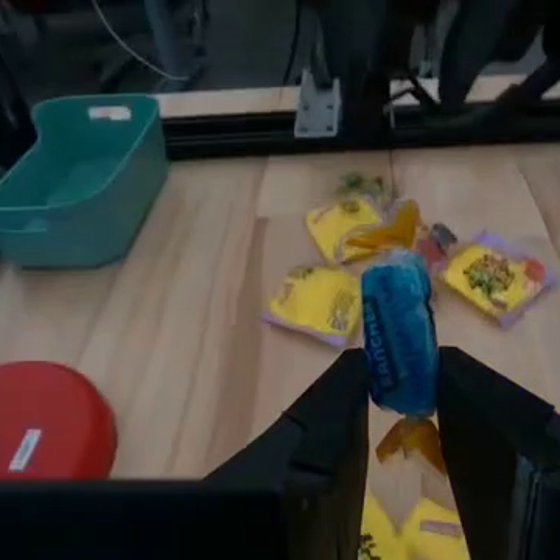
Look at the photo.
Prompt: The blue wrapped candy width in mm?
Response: 14 millimetres wide.

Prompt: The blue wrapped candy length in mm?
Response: My estimate is 31 millimetres.

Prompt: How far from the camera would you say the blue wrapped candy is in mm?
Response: Maybe 99 millimetres.

